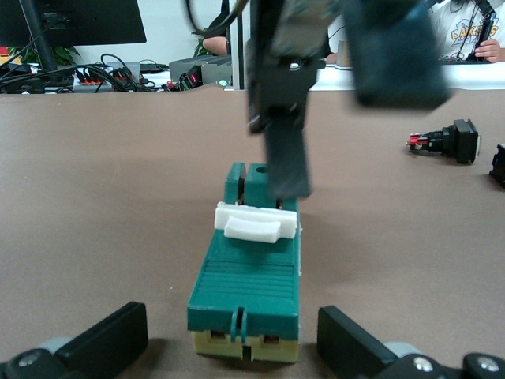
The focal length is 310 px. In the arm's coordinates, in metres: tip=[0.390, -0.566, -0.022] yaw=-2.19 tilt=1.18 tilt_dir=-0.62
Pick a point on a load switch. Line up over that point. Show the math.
Load switch: at (248, 276)
Spot straight below the gripper: (235, 308)
Gap right in the image: about 0.009 m
Gap up in the image: about -0.019 m (measured in the arm's xy plane; from this camera angle, the point appears above the landing spot)
Image right, in the arm's axes = (cos(yaw), sin(yaw)) = (cos(-2.19), sin(-2.19)) = (-0.580, -0.814)
Image up, in the arm's axes = (-sin(yaw), cos(yaw)) = (0.814, -0.580)
Move = gap right * image right + gap up * image up = 0.009 * (-0.580, -0.814) + (-0.019) * (0.814, -0.580) = (-0.021, 0.004) m
New position = tip + move = (0.390, -0.566) + (-0.021, 0.004) = (0.369, -0.562) m
Length of the move = sqrt((-0.021)^2 + 0.004^2) = 0.021 m
Lined up before moving (within 0.02 m)? 0.021 >= 0.02, so no
